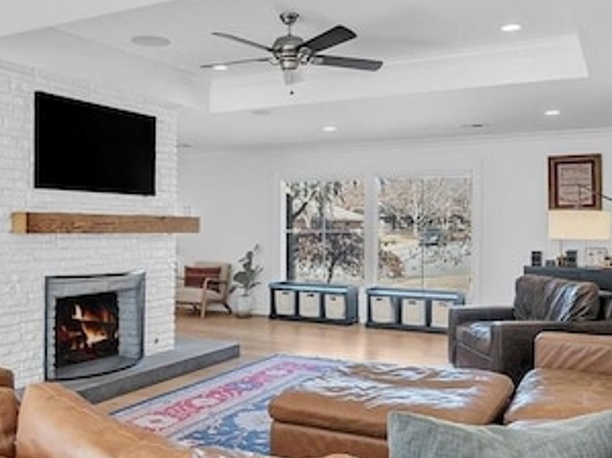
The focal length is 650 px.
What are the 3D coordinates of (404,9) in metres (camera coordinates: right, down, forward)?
(0.60, -1.34, 4.00)

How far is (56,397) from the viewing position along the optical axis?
1584 mm

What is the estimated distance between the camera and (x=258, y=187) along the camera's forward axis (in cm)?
894

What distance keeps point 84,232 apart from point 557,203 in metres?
4.90

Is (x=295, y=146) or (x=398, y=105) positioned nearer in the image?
(x=398, y=105)

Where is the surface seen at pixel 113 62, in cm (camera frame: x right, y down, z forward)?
(-146, -126, 498)

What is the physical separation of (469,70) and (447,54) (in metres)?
0.21

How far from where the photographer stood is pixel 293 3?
12.8 feet

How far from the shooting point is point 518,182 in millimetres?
7259

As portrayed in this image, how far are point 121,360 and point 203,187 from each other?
14.7 ft

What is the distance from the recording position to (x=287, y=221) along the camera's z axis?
29.0 ft

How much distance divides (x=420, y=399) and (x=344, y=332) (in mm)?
4550

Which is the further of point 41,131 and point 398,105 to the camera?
point 398,105

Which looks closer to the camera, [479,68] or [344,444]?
[344,444]

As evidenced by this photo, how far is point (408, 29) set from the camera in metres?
4.39

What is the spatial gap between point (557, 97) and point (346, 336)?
344 centimetres

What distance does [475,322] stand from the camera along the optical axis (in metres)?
5.13

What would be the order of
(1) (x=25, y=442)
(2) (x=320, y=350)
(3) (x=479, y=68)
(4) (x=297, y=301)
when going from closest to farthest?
(1) (x=25, y=442)
(3) (x=479, y=68)
(2) (x=320, y=350)
(4) (x=297, y=301)

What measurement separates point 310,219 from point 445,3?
16.5 feet

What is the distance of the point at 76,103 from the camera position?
4.83 meters

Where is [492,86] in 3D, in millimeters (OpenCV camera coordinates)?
(1403, -1065, 4882)

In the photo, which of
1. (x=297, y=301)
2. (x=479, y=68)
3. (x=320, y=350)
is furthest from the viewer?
(x=297, y=301)

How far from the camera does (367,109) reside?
18.9 ft
